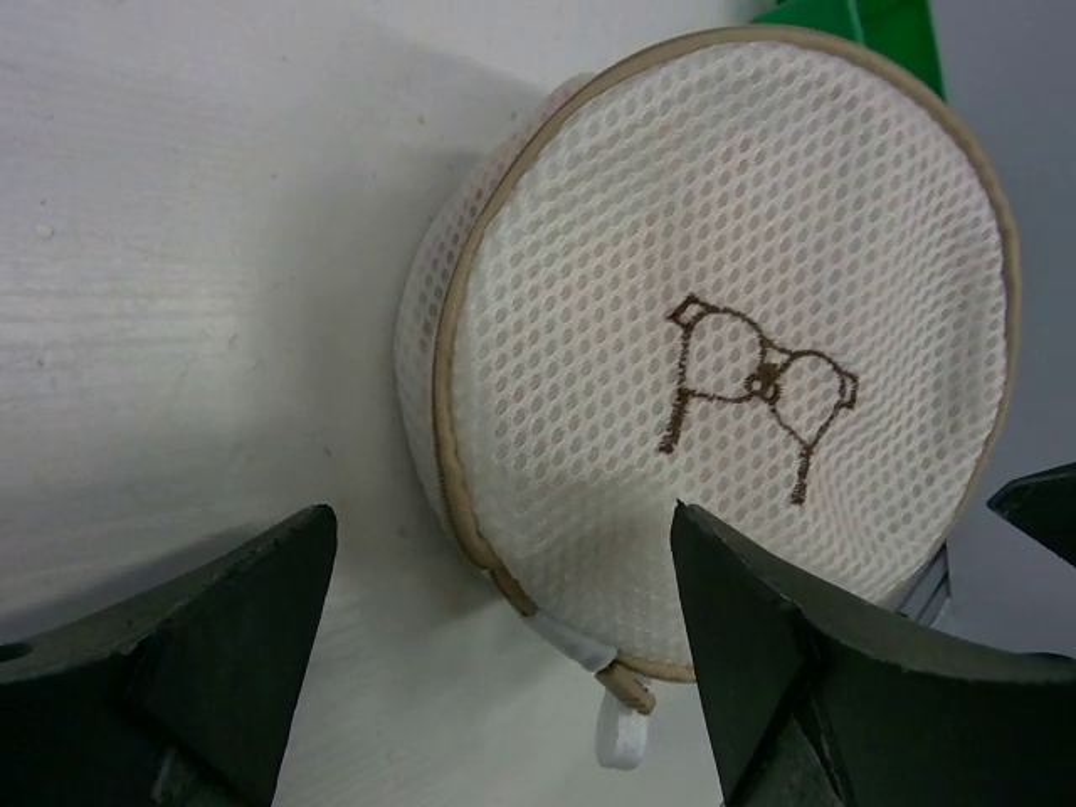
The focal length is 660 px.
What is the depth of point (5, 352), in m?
0.122
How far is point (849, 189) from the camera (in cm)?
16.0
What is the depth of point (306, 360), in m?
0.167
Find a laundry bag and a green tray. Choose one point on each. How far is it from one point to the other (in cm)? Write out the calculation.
Laundry bag: pixel (723, 286), depth ≈ 15.8 cm
Green tray: pixel (895, 29), depth ≈ 53.6 cm
Difference across the image ≈ 37.5 cm
Depth difference = 53.6 − 15.8 = 37.8 cm
Total distance = √(difference across the image² + depth difference²) = √(37.5² + 37.8²) = 53.2 cm
